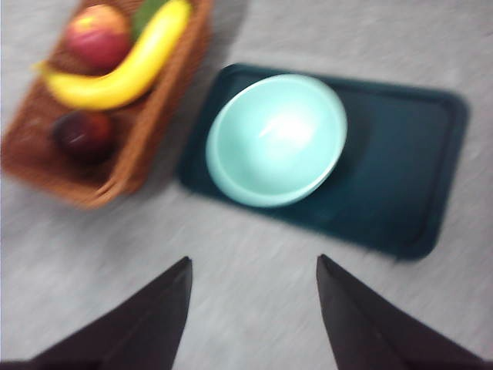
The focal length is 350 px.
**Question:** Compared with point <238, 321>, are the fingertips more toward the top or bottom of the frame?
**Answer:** Top.

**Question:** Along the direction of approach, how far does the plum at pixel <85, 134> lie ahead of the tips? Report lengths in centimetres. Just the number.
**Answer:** 26.4

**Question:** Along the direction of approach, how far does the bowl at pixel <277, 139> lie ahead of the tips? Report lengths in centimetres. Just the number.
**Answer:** 24.7

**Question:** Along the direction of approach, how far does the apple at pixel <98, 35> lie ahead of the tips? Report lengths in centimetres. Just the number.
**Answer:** 33.8

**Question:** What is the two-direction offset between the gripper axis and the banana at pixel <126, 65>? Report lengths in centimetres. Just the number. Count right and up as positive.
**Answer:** -14.4, 5.4

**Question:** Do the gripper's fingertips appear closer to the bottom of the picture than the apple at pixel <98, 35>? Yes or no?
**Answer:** Yes.

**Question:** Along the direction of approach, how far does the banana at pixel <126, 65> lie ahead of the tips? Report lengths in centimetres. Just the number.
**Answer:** 31.8

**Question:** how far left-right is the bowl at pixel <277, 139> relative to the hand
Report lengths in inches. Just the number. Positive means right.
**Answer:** 1.0

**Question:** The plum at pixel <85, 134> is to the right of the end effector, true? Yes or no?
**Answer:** No.

